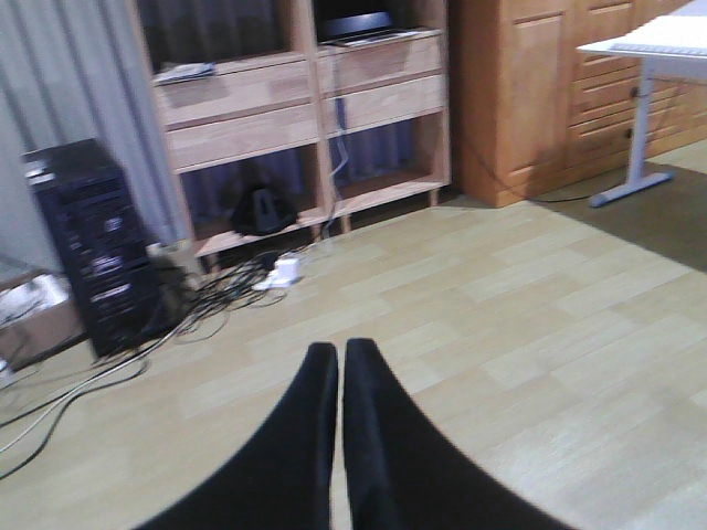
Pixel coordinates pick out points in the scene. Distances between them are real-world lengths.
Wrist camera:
Give me the direct distance from the spot at pixel (496, 28) to the spot at pixel (386, 339). -> Best guess: 1.27 m.
camera to the spot at pixel (386, 339) distance pls -> The depth is 1.67 m.
Of the spot at pixel (426, 498) and the spot at pixel (579, 23), which has the smaller depth? -> The spot at pixel (426, 498), it seems.
how far away is the spot at pixel (525, 273) from the camera in this shot -> Close to 1.92 m.
Is the spot at pixel (139, 94) out past 1 m from the camera? -> Yep
What distance separates the spot at pixel (69, 118) from the camera? -> Its depth is about 2.14 m.
Q: distance between the spot at pixel (579, 23) and the spot at pixel (139, 94)? -> Close to 1.80 m.
